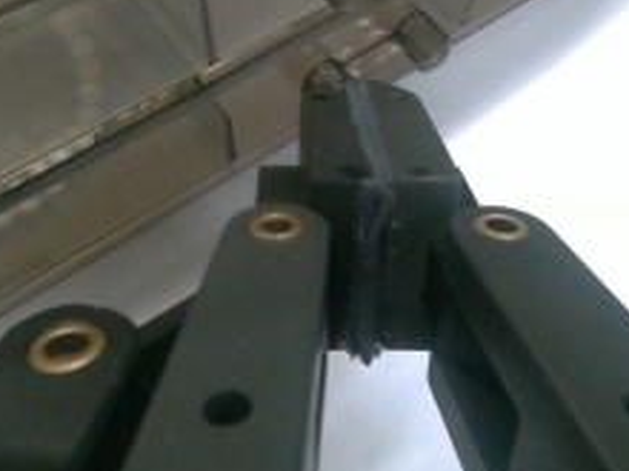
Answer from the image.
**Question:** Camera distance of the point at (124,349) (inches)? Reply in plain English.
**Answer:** From the viewpoint of this photo, the point at (124,349) is 2.5in away.

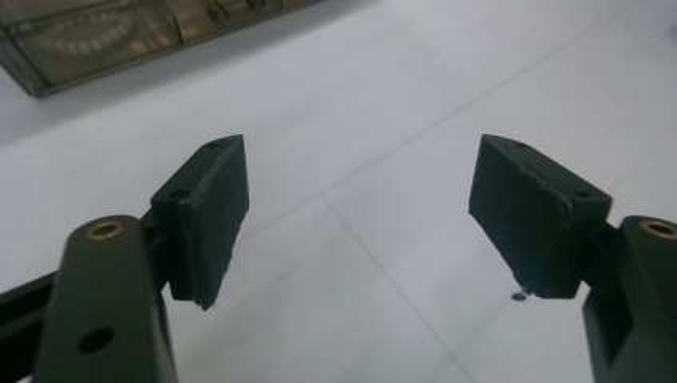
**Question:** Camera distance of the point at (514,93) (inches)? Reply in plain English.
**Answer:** From the viewpoint of this photo, the point at (514,93) is 9.0in away.

